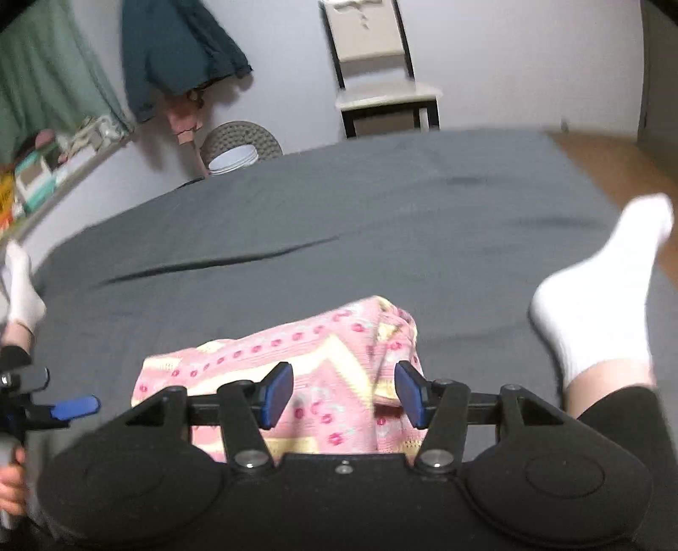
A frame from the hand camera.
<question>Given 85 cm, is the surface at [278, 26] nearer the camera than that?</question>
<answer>no</answer>
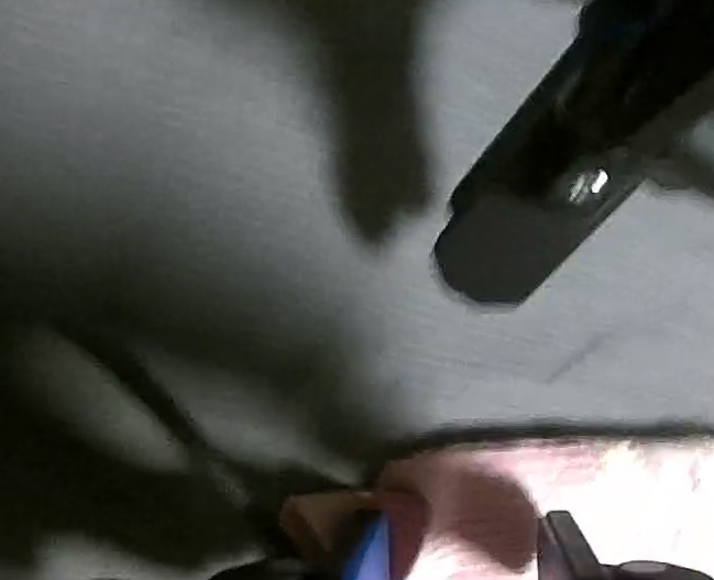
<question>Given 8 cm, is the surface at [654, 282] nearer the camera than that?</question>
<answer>no</answer>
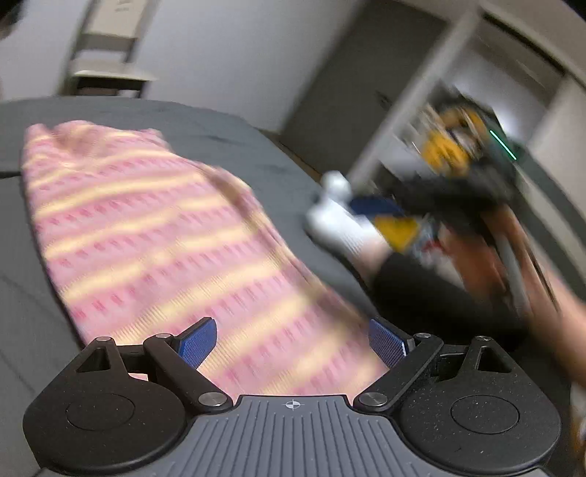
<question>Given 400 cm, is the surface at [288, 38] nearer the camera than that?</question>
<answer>yes</answer>
